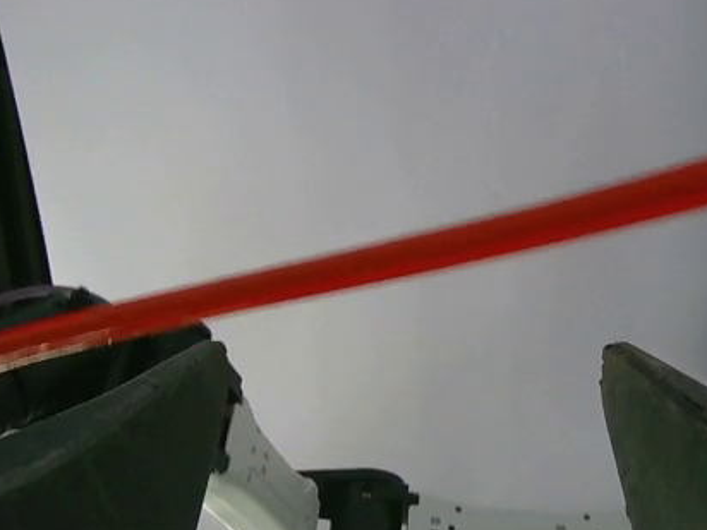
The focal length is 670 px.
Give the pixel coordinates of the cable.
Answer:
(549, 220)

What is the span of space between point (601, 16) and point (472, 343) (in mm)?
429

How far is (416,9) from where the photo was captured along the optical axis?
2.627ft

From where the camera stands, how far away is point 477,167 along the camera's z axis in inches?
32.37

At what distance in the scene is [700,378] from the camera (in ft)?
2.661

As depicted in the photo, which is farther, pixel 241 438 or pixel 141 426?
pixel 241 438

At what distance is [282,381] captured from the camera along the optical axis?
0.945 m

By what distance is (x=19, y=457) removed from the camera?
85mm

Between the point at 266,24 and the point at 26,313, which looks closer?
the point at 26,313

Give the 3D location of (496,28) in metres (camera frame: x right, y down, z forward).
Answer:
(0.170, -0.280, 0.784)

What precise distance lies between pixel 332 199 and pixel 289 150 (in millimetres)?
84

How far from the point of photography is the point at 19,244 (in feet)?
7.557

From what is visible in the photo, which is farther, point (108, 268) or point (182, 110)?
point (108, 268)

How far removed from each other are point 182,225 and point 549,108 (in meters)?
0.504

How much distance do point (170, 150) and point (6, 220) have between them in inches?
64.58

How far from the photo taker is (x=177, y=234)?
3.077 feet

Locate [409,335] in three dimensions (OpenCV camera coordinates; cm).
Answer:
(7.5, 9.3, 88.8)

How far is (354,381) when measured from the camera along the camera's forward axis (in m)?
0.919
